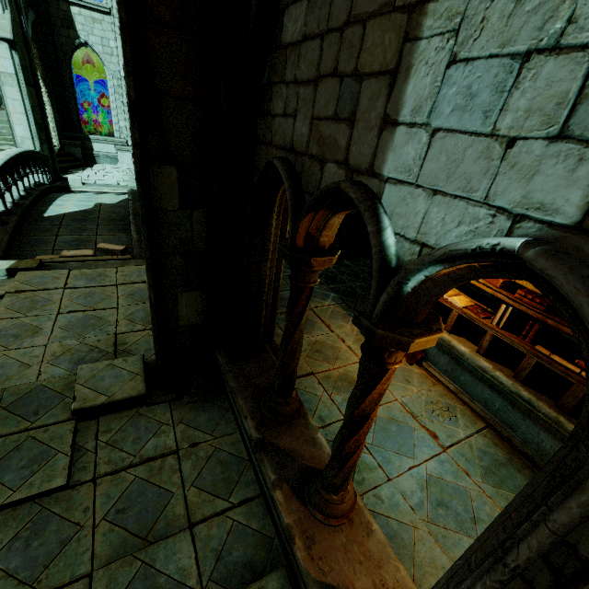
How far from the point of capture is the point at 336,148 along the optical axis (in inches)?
71.8

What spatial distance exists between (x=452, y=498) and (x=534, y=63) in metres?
4.09

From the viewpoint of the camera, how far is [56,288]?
580 centimetres

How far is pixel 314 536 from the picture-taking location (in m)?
2.20

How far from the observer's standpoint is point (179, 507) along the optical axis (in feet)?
9.55

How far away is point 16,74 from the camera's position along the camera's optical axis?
1089 cm

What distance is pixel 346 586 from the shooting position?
6.49 ft

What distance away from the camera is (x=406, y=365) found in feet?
17.6

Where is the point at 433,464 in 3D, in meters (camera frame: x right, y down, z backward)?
(1.77, 2.15, -3.73)

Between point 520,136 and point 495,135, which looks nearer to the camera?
point 520,136

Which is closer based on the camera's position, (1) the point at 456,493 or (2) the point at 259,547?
(2) the point at 259,547

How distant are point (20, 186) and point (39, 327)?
24.6ft

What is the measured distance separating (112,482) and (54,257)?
6.36 meters

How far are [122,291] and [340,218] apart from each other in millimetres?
5642

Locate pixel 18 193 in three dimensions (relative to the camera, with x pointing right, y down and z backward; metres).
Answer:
(-8.32, -3.04, -8.89)

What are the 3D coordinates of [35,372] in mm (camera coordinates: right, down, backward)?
(-3532, 1060, -4016)

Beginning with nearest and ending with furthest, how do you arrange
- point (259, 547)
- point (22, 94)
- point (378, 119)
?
point (378, 119) → point (259, 547) → point (22, 94)

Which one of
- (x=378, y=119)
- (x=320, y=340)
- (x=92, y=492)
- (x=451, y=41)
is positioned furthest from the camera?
(x=320, y=340)

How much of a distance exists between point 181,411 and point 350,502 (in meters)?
2.45

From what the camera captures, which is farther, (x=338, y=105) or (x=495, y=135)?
(x=338, y=105)

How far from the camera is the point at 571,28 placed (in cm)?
84

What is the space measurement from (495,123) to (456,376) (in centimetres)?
479

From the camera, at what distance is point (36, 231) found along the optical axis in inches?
320
